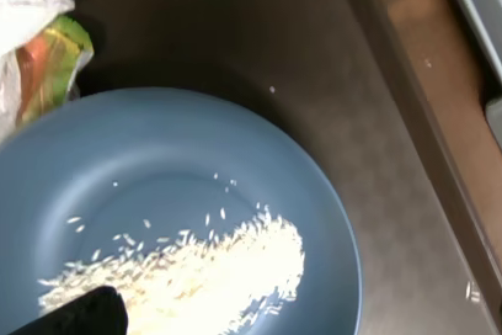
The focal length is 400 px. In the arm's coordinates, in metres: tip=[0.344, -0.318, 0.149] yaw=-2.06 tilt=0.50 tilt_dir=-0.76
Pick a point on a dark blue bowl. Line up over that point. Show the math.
Dark blue bowl: at (116, 163)
Going straight down, the gripper lands at: (272, 228)
Offset right in the image ≈ -0.090 m
Offset up in the image ≈ 0.038 m
Image right, in the arm's axes = (cos(yaw), sin(yaw)) = (cos(-2.06), sin(-2.06)) = (-0.470, -0.883)
Image up, in the arm's axes = (-sin(yaw), cos(yaw)) = (0.883, -0.470)
Move = offset right × image right + offset up × image up = -0.090 × (-0.470, -0.883) + 0.038 × (0.883, -0.470) = (0.076, 0.062) m
Target = tip + move = (0.344, -0.318) + (0.076, 0.062) = (0.420, -0.256) m
Length of the move = √(0.076² + 0.062²) = 0.098 m
Already lined up (within 0.02 m)? 0.098 ≥ 0.02, so no
